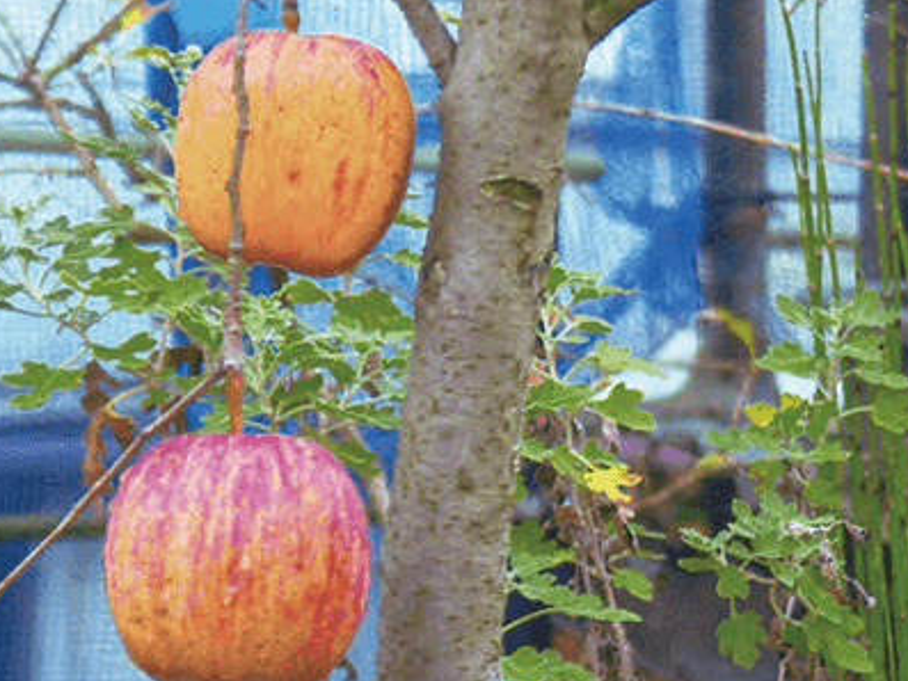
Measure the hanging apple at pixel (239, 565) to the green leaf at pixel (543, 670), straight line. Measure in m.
0.318 m

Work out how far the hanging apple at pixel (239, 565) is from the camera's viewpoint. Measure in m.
0.627 m

